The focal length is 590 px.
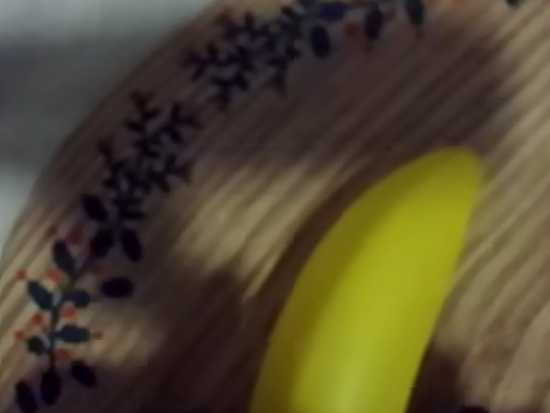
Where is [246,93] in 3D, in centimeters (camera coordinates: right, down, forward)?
(-0.7, -2.9, 14.8)

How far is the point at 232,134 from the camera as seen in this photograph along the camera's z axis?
14.8 centimetres

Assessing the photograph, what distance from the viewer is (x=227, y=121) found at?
0.148 m

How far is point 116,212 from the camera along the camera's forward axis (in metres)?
0.148

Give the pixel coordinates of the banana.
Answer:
(370, 317)

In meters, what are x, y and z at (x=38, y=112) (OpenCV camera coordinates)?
(-0.066, -0.027, 0.155)

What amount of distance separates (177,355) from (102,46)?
3.38 inches

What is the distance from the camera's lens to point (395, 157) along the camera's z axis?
147mm

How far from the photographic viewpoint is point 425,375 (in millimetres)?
147

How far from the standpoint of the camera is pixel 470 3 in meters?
0.146

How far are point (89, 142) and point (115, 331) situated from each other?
0.162ft

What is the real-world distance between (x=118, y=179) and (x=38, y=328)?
1.80 inches

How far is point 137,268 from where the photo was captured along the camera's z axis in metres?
0.147

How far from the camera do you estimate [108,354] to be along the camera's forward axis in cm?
14.7

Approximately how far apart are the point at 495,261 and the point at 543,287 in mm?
16
